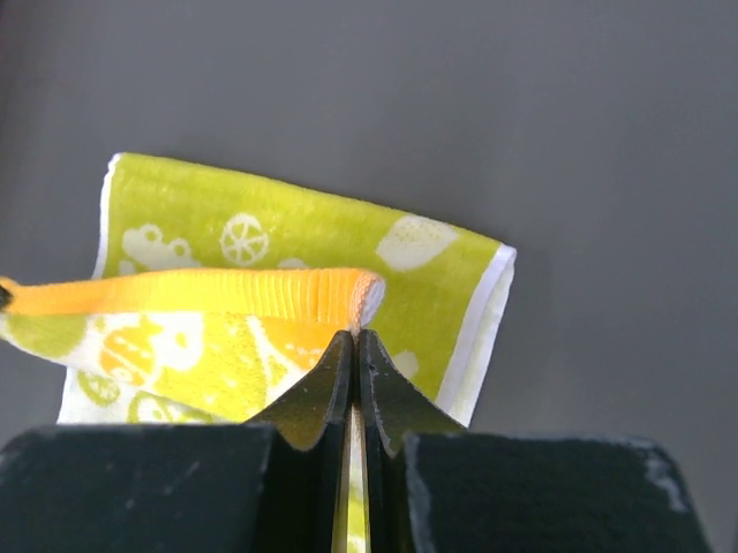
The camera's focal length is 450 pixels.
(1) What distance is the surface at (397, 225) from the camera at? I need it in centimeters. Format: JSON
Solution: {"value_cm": 22.8}
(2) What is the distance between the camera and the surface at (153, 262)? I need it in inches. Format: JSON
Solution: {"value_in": 10.5}
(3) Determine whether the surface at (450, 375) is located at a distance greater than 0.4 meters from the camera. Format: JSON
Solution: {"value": false}
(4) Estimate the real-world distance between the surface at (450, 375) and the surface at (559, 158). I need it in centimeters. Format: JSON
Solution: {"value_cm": 11.5}
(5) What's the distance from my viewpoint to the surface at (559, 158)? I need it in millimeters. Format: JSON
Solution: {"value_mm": 213}
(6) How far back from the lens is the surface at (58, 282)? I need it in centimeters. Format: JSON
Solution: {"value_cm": 30.5}
